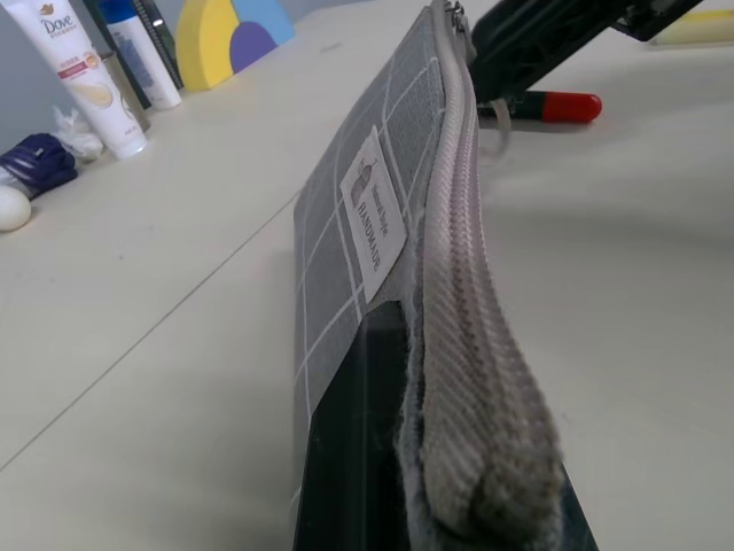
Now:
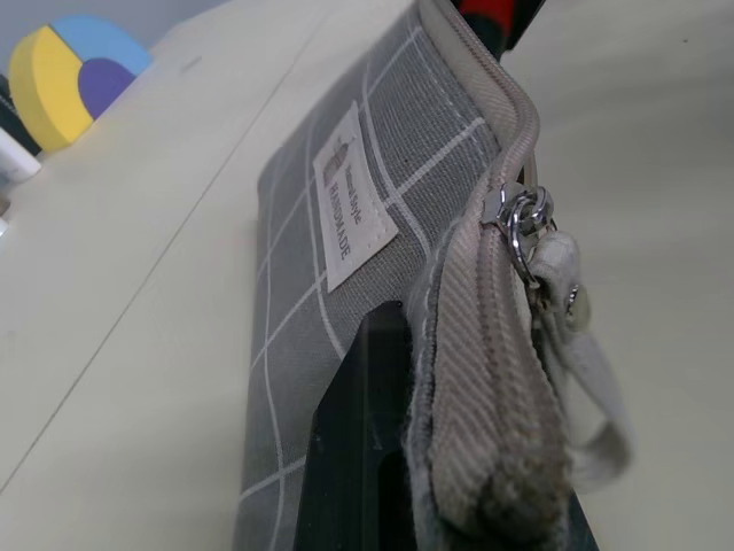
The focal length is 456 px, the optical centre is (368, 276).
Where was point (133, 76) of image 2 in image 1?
[276, 44]
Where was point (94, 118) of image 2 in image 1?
[234, 72]
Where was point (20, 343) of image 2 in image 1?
[156, 237]
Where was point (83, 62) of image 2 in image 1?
[240, 22]
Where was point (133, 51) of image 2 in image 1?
[281, 23]
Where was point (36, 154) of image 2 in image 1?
[179, 89]
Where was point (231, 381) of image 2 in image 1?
hidden
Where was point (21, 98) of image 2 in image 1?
[182, 40]
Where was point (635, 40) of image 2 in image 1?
out of view
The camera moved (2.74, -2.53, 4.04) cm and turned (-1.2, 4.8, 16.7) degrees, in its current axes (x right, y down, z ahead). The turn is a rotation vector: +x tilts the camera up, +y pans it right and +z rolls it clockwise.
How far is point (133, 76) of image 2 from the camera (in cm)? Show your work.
Match in image 1: (276, 44)
Lens distortion: small
Without the rotation = (276, 44) rotated by (1.2, -4.8, -16.7) degrees = (168, 69)
Parallax in x = 168 - 133 = 35 px
Pixels from centre = 168 - 368 = -200 px
Depth = (focal length * move right - pixels from centre * move ahead) / parallax = (456 * 2.74 - (-200) * 4.04) / 35 = (1249.44 - (-808)) / 35 = 2057.44 / 35 = 58.8 cm
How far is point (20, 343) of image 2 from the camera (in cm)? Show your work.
Match in image 1: (156, 237)
Lens distortion: too large to triangulate
Depth ~ 26.2 cm
